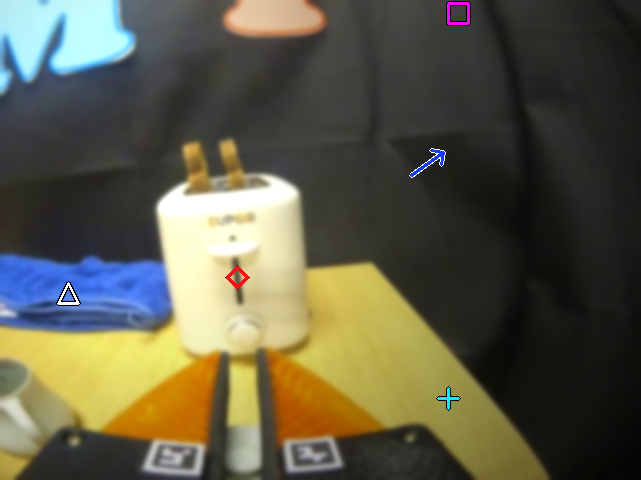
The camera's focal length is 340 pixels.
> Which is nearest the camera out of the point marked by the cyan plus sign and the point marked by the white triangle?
the point marked by the cyan plus sign
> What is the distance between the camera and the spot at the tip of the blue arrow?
0.482 m
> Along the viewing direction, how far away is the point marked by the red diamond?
0.254 m
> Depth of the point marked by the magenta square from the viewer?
0.415 m
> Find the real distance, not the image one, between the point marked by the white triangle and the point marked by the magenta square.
0.767 m
